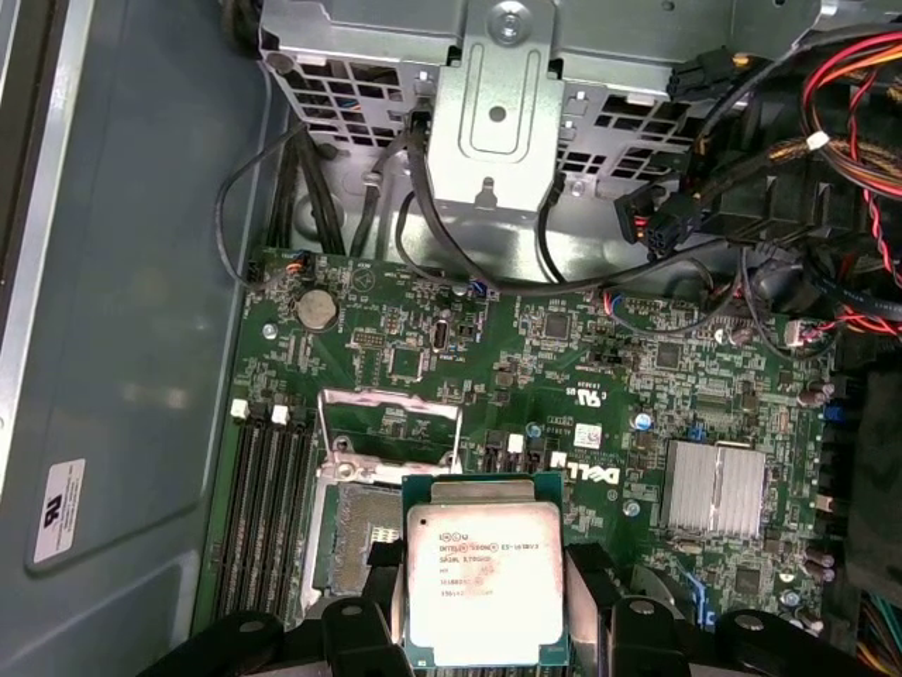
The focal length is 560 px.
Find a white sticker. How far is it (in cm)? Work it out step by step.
Position in the image: (58, 511)
Opposite edges: (51, 557), (69, 461)
Apparent size = √((69 - 51)² + (557 - 461)²) = 98 px
Real size ≈ 3.0 cm
Depth = focal length × real size / apparent size = 560 × 3.0 / 98 = 17.1 cm
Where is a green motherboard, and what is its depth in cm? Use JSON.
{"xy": [564, 354], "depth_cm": 28.5}
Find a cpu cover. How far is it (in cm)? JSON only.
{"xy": [391, 399], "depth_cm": 28.5}
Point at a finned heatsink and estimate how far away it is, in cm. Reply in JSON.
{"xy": [718, 487], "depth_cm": 27.1}
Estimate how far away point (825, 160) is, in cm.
19.4
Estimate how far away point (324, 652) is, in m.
0.10
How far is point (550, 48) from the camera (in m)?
0.21
